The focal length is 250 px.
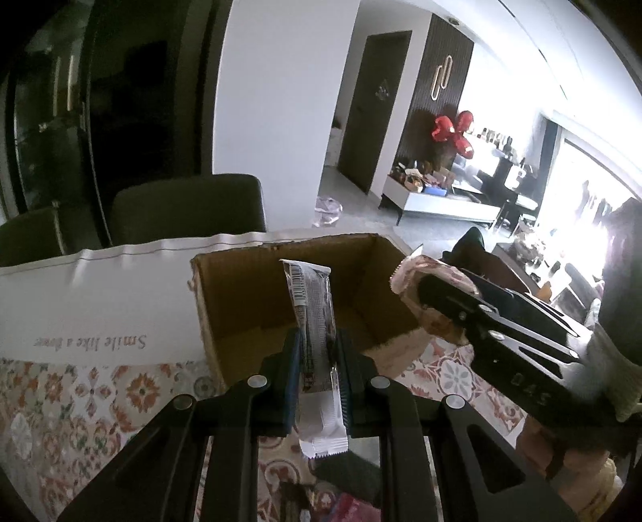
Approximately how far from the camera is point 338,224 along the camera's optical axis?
2.177m

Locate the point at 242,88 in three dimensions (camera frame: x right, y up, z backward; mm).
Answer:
(-342, 832, -849)

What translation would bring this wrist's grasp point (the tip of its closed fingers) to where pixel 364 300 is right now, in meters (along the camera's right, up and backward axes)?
(0.070, -0.007, -0.240)

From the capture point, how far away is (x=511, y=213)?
2970 mm

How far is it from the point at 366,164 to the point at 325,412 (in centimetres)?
302.6

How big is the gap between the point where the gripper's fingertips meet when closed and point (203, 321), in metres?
0.099

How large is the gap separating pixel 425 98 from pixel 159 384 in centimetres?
274.2

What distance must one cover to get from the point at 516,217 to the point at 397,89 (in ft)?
9.084

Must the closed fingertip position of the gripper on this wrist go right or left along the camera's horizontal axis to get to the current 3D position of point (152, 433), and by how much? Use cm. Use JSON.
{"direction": "left", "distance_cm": 4.7}

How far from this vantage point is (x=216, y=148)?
100.7 centimetres

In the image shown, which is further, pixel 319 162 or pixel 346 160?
pixel 346 160

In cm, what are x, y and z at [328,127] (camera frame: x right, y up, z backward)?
(5.4, 76.4, -114.1)

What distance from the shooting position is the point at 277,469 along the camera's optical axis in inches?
8.22

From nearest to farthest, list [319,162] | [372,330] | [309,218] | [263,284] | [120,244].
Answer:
[263,284]
[372,330]
[120,244]
[319,162]
[309,218]

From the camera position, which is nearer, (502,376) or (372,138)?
(502,376)

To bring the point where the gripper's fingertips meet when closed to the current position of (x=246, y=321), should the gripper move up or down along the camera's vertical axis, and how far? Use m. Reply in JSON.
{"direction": "down", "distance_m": 0.030}

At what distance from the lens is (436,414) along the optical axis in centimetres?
6.4

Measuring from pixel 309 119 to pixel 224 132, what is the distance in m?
0.429

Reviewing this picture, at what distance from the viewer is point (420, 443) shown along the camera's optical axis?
0.049m

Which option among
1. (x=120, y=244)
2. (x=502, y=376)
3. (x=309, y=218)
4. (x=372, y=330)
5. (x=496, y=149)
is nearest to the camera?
(x=502, y=376)

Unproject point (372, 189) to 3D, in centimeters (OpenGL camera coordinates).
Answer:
(63.2, 95.9, -268.6)

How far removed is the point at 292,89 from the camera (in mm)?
934

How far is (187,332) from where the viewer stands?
0.320 meters

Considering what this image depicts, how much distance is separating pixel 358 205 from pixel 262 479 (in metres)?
2.595

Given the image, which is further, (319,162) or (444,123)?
(444,123)

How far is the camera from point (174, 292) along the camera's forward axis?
367 millimetres

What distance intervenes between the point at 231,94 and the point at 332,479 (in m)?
1.287
